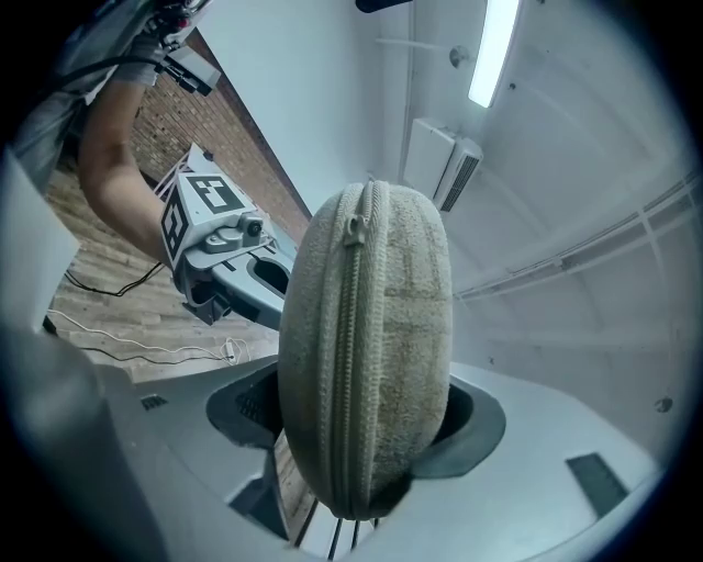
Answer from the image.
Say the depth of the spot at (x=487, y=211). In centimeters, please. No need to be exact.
188 cm.
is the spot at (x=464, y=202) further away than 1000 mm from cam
Yes.
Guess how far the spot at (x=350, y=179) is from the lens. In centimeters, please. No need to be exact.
304 cm.
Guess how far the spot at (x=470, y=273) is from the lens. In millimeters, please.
3004 mm.
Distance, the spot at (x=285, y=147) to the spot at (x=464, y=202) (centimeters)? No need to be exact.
282 cm.
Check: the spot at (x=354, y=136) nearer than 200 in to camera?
Yes.
